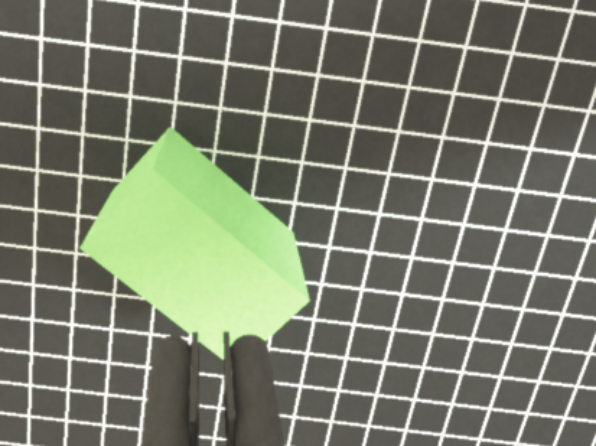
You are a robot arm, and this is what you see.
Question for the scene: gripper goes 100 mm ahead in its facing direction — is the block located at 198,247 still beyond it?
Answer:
no
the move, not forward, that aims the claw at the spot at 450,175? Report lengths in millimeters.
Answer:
106 mm right and 12 mm up should do it.
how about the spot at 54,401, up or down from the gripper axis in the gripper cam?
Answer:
Direction: down.
